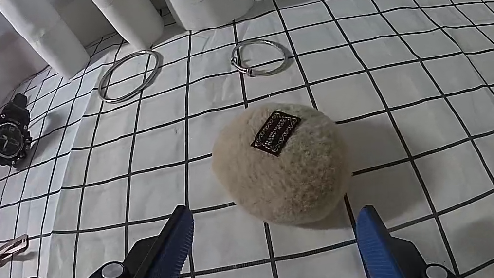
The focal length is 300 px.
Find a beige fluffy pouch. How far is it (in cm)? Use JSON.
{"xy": [281, 165], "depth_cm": 14.0}
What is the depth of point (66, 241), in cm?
17.7
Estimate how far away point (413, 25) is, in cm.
24.3
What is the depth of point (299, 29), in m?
0.264
